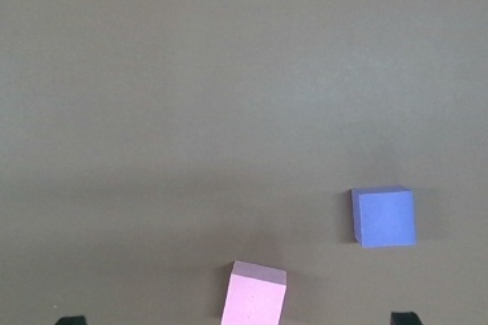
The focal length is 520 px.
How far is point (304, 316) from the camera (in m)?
0.628
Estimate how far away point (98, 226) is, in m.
0.626
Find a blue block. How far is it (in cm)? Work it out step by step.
Position in the image: (383, 210)
Opposite edges: (354, 218), (413, 214)
Size in the image = sqrt((413 - 354)^2 + (218 - 214)^2) = 59 px
Physical size ≈ 6.4 cm
Distance from the camera = focal length * physical size / size in the image = 520 * 6.4 / 59 = 56.4 cm
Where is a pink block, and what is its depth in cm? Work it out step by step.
Position in the image: (257, 287)
Opposite edges: (227, 292), (281, 304)
Size in the image = sqrt((281 - 227)^2 + (304 - 292)^2) = 55 px
Physical size ≈ 6.2 cm
Distance from the camera = focal length * physical size / size in the image = 520 * 6.2 / 55 = 58.6 cm
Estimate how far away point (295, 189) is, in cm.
62.5
